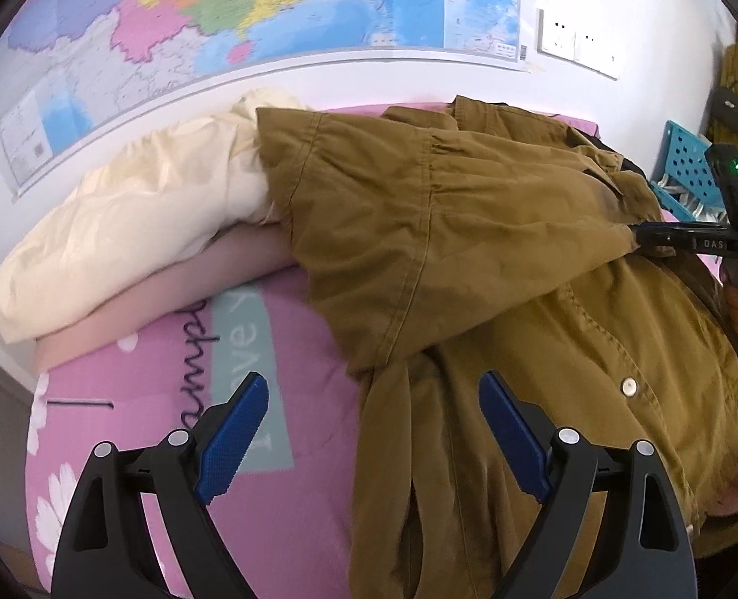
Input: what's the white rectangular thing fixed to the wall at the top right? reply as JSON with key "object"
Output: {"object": "wall power outlet"}
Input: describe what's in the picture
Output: A brown garment with a folded sleeve is spread over a pink floral surface next to cream fabric, with a map on the wall behind and black-and-blue gripper fingers in front.
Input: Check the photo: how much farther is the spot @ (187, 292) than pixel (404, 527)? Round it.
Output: The range offset of the spot @ (187, 292) beyond pixel (404, 527) is 3 inches.
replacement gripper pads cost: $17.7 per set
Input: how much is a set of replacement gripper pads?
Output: $17.7 per set
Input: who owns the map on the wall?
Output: Can't tell who owns it from the photo.
